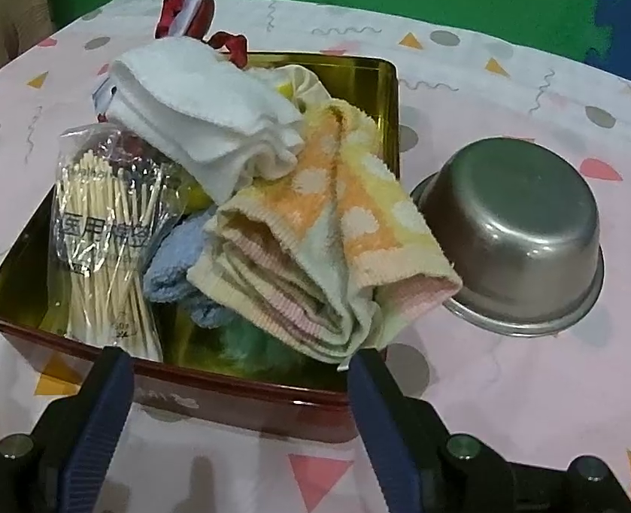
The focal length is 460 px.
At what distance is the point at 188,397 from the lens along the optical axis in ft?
0.549

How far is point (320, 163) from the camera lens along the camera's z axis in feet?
0.603

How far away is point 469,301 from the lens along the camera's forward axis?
0.732 ft

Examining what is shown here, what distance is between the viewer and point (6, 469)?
0.060 m

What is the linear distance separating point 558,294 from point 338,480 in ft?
0.450

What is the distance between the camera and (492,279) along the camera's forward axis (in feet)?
0.703

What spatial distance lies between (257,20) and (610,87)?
0.373 m

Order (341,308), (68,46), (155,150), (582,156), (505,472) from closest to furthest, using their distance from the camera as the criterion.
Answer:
1. (505,472)
2. (341,308)
3. (155,150)
4. (582,156)
5. (68,46)

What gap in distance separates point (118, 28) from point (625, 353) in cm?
57.3

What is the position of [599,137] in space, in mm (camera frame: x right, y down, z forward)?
(235, -90, 317)

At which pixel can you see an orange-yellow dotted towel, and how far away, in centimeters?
(322,238), 16.1 centimeters

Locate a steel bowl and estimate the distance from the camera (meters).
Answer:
(517, 230), 0.207 meters

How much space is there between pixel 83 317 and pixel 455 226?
0.179 meters

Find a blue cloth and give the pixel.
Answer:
[171, 273]

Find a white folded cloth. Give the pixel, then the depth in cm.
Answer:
[201,122], 16.1 cm

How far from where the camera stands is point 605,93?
356 mm

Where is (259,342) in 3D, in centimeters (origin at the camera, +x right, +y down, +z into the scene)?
(-2.2, 3.6, 18.7)

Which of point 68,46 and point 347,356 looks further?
point 68,46

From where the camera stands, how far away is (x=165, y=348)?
0.638 ft

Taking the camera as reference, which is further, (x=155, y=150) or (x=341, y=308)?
(x=155, y=150)

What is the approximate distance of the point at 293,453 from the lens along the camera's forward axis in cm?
18.0
